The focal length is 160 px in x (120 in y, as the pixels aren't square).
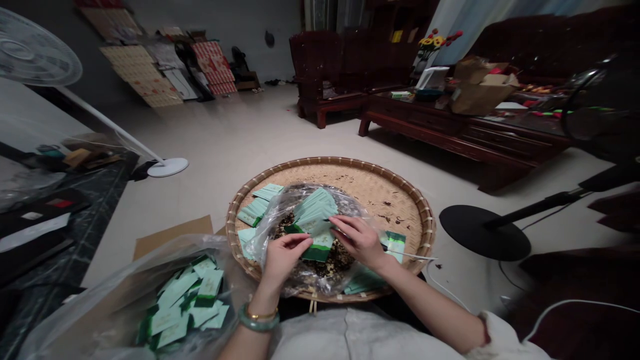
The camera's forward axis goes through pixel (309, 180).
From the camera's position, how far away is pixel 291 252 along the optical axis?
0.963 ft

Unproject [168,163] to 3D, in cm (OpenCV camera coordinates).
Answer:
(-138.3, -21.8, 153.4)

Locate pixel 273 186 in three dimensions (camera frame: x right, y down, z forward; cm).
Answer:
(-16.6, 4.2, 72.1)

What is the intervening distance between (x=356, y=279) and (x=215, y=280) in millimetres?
431

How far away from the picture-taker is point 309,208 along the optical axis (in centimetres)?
44.5

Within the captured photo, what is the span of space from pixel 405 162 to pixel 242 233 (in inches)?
64.50

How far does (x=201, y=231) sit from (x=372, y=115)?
1788 millimetres

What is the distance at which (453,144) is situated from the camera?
1164 mm

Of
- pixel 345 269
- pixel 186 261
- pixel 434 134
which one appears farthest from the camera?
pixel 434 134

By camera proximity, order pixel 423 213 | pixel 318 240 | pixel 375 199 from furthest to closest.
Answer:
pixel 375 199 > pixel 423 213 > pixel 318 240

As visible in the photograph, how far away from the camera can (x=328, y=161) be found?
775mm

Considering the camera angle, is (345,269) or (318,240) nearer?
(318,240)

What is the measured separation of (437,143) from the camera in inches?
48.42

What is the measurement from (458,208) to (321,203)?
1060 millimetres

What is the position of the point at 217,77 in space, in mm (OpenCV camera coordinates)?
(-2227, -3300, 3775)

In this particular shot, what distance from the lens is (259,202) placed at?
618 mm

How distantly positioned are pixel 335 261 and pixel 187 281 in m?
0.54

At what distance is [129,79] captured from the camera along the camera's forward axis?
2807 millimetres

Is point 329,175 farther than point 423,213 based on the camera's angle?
Yes

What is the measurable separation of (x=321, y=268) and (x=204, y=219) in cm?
61.1

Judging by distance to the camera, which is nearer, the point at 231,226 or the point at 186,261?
the point at 231,226

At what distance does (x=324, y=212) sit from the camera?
16.90 inches

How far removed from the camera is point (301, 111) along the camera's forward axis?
226.6 cm
